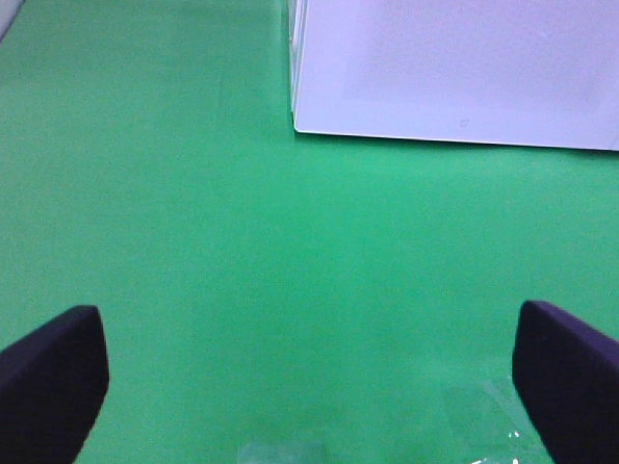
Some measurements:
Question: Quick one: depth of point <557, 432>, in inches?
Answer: 4 inches

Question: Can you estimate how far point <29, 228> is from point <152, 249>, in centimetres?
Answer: 11 centimetres

